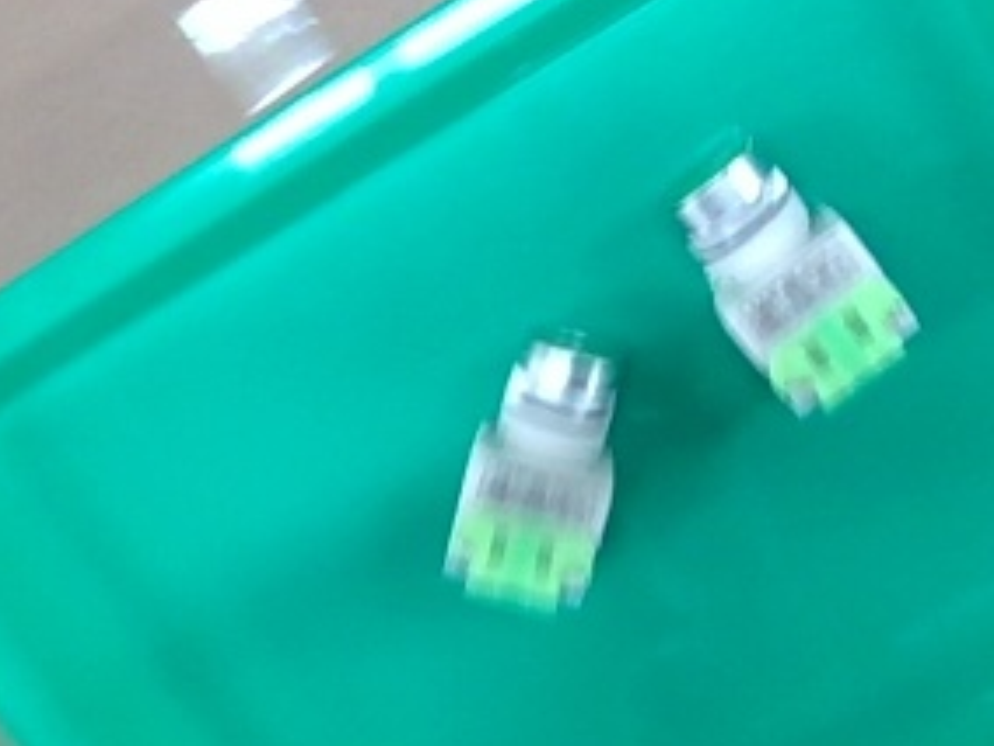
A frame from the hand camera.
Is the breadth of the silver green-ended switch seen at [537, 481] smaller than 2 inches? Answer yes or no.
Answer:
yes
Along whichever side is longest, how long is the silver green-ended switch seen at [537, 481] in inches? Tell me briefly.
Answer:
Maybe 3 inches.
